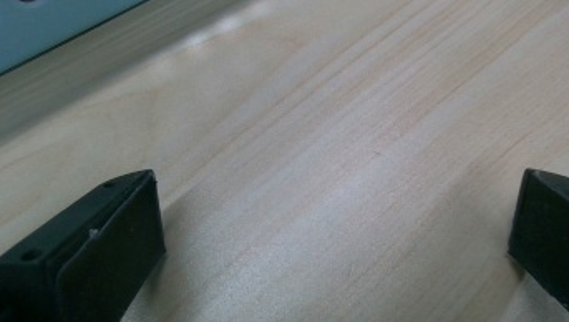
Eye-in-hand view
Seen from the camera, the blue basket wall located at (30, 17) lies at a depth of 12 cm.
The point at (525, 43) sits 13 cm from the camera.
From the point at (12, 27) to the point at (566, 19) it is 19 cm.
Of the point at (398, 52) and the point at (342, 239), the camera is closer to the point at (342, 239).
The z-distance from the camera to the point at (566, 19) is 13 cm.
